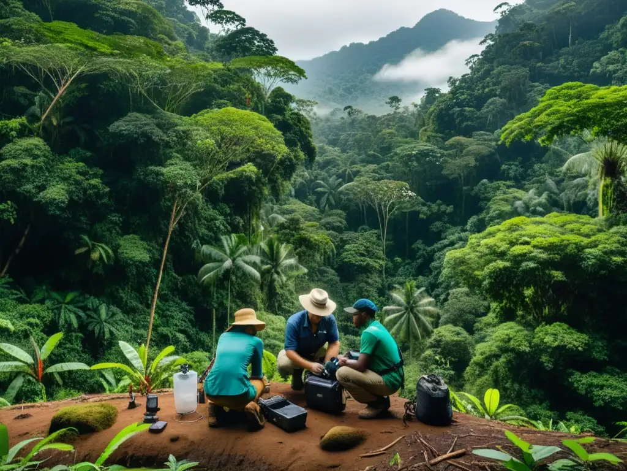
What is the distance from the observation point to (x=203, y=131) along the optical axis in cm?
1449

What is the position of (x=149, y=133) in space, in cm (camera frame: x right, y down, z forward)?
(-567, -352, 1327)

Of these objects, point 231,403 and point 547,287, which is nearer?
point 231,403

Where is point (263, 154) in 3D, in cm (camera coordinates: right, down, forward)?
(-234, -378, 1806)

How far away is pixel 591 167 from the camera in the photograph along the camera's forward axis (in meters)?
15.7

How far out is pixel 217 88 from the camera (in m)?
18.8

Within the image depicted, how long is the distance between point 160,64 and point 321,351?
1470 cm

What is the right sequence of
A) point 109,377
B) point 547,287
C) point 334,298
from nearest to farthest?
point 109,377, point 547,287, point 334,298

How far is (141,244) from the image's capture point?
525 inches

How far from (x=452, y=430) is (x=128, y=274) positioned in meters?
12.4

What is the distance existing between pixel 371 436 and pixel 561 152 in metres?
33.9

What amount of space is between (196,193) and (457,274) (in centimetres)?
1002

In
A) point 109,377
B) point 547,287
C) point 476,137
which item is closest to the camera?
point 109,377

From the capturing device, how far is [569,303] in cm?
1230

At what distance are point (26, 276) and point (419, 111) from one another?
40208 millimetres

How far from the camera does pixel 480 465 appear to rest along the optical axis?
8.05ft

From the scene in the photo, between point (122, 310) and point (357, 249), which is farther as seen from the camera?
point (357, 249)

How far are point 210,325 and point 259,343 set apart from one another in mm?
14271

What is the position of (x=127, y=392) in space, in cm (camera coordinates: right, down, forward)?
(-242, 203, 500)

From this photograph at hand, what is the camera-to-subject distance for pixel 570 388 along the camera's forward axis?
1127cm

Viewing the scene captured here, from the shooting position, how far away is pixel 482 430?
9.84 ft

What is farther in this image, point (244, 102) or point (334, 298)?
point (334, 298)

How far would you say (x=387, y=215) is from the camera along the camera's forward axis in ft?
107
